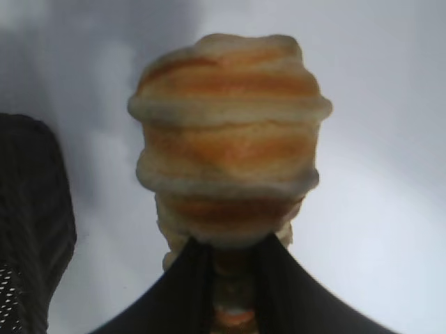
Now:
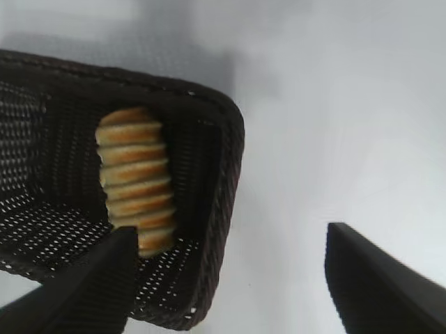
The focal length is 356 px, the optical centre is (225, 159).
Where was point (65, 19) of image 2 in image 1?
out of view
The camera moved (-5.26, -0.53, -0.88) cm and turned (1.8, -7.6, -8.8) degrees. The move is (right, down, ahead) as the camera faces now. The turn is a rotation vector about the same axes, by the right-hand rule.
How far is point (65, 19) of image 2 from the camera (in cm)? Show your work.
In image 1: out of view, so can't triangulate
Depth: about 31.5 cm
